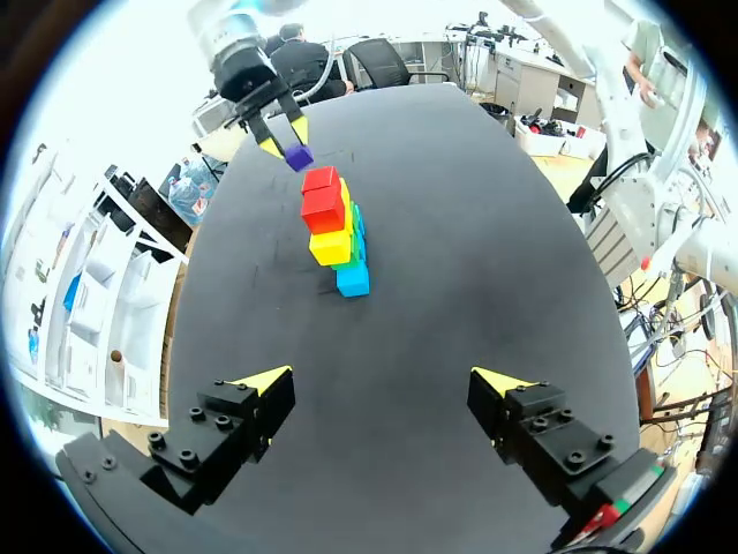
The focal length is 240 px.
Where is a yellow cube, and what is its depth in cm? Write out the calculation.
Location: (329, 247)
Opposite edges: (311, 252), (351, 244)
Apparent size = √((351 − 311)² + (252 − 244)²) = 41 px
True size ≈ 3.6 cm
Distance = focal length × true size / apparent size = 240 × 3.6 / 41 = 21.1 cm
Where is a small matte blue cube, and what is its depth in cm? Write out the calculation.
Location: (352, 282)
Opposite edges: (336, 282), (368, 277)
Apparent size = √((368 − 336)² + (282 − 277)²) = 32 px
True size ≈ 3.5 cm
Distance = focal length × true size / apparent size = 240 × 3.5 / 32 = 26.2 cm
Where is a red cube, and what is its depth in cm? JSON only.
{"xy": [324, 212], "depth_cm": 19.1}
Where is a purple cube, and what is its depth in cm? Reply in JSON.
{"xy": [298, 156], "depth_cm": 28.1}
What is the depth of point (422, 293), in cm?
27.0
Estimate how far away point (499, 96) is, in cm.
142.1
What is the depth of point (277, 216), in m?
0.366
